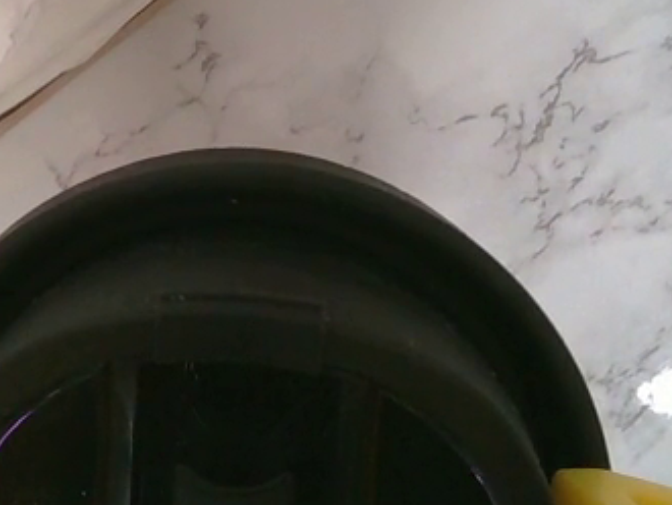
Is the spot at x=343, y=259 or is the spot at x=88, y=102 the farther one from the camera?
The spot at x=88, y=102
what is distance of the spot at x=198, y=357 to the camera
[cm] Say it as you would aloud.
Eight centimetres
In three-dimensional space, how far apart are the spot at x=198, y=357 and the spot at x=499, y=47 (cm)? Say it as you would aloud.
Fourteen centimetres
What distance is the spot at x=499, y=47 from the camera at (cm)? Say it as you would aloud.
Twenty centimetres
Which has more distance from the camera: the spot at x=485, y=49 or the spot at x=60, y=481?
The spot at x=485, y=49
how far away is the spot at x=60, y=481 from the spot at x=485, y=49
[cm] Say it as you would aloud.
Fifteen centimetres
